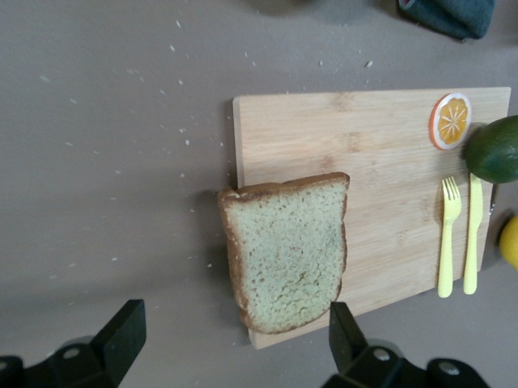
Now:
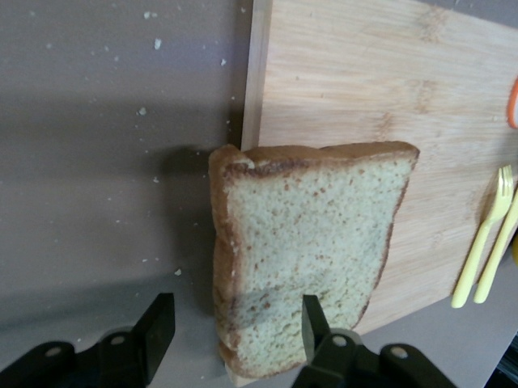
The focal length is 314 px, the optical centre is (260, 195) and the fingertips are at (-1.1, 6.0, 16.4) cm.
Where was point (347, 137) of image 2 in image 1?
[301, 174]
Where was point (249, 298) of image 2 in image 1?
[249, 274]
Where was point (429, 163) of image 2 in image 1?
[372, 183]
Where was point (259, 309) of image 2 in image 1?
[257, 282]
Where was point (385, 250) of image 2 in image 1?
[343, 243]
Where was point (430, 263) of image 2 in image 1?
[402, 257]
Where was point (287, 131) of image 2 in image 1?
[261, 175]
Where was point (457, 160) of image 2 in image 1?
[398, 178]
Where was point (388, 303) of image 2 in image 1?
[372, 290]
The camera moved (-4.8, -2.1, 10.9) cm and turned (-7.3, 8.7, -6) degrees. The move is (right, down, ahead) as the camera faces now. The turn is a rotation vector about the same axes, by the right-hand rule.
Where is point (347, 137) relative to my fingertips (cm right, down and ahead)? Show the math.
Same point in image 1: (301, 174)
Lens distortion: small
With the camera's turn undone = (301, 174) rotated by (7.3, -8.7, 6) degrees = (257, 136)
Disparity in x = 257 - 347 = -90 px
Pixels from centre = 257 - 260 = -3 px
Depth = (focal length * move right - pixels from centre * move ahead) / disparity = (314 * (-4.8) - (-3) * 10.9) / (-90) = (-1507.2 - (-32.7)) / (-90) = -1474.5 / (-90) = 16.4 cm
Right of the camera = (x - centre x) * depth / focal length = (347 - 260) * 16.4 / 314 = 4.5 cm
Down from the camera = (y - centre y) * depth / focal length = (137 - 195) * 16.4 / 314 = -3.0 cm
Offset = (right, down, depth) - fingertips = (4.5, -3.0, 16.4) - (-1.1, 6.0, 16.4) = (5.6, -9.0, 0.0) cm
Between the fingers? no
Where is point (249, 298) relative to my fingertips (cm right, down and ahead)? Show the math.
Same point in image 1: (249, 274)
Lens distortion: small
With the camera's turn undone = (249, 274) rotated by (7.3, -8.7, 6) degrees = (195, 230)
Disparity in y = 230 - 298 = -68 px
Pixels from centre = 230 - 195 = 35 px
Depth = (focal length * move down - pixels from centre * move ahead) / disparity = (314 * (-2.1) - 35 * 10.9) / (-68) = (-659.4 - 381.5) / (-68) = -1040.9 / (-68) = 15.3 cm
Right of the camera = (x - centre x) * depth / focal length = (249 - 260) * 15.3 / 314 = -0.5 cm
Down from the camera = (y - centre y) * depth / focal length = (298 - 195) * 15.3 / 314 = 5.0 cm
Offset = (right, down, depth) - fingertips = (-0.5, 5.0, 15.3) - (-1.1, 6.0, 16.4) = (0.6, -1.0, -1.1) cm
Between the fingers? maybe
